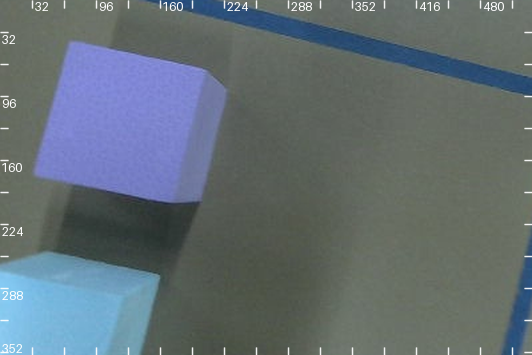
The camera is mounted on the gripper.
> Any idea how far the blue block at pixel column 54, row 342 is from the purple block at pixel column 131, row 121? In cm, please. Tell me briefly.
Around 9.9cm.
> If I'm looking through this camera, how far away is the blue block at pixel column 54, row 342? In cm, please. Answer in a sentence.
I'd say 26.0cm.
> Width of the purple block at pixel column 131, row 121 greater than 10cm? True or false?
False.
